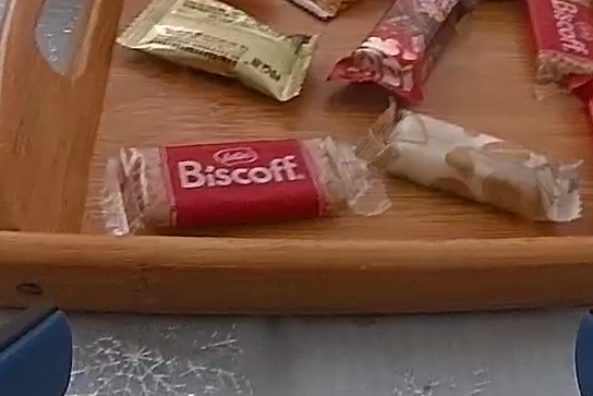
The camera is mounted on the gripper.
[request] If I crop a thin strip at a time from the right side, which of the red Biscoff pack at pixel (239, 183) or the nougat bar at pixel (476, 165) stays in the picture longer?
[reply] the red Biscoff pack
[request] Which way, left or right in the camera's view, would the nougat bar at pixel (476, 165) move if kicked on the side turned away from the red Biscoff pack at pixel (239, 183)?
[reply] left
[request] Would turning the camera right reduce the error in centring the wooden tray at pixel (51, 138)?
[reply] no
